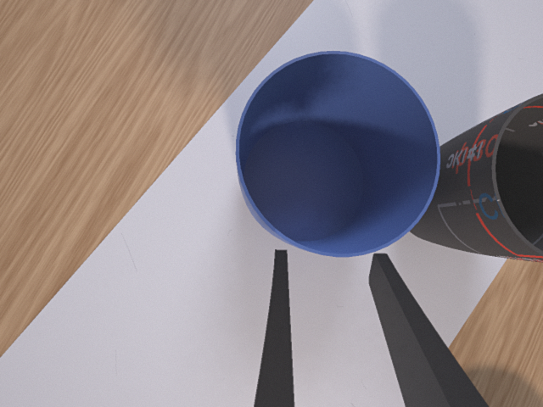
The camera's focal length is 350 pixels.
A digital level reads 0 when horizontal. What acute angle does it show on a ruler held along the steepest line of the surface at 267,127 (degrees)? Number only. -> 84
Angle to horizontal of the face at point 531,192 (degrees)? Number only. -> 85
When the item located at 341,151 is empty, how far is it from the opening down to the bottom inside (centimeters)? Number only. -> 10
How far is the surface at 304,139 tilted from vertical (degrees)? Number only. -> 90
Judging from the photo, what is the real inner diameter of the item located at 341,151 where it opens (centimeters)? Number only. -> 11
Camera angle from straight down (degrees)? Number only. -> 8
